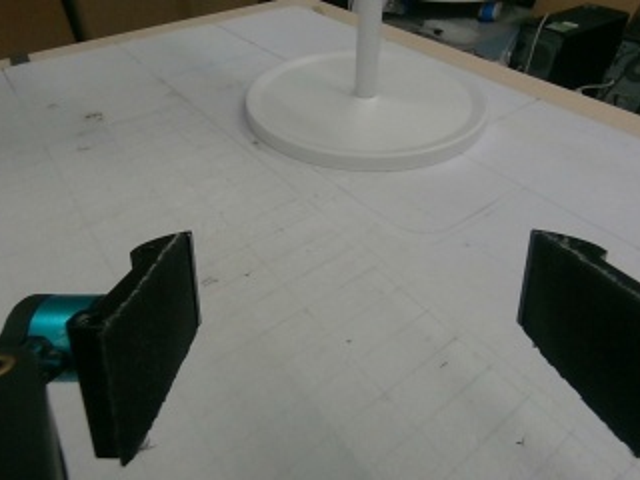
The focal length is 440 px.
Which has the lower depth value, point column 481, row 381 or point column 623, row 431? point column 623, row 431
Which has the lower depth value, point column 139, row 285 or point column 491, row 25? point column 139, row 285
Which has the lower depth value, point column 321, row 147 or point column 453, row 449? point column 453, row 449
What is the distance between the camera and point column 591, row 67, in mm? 1384 mm
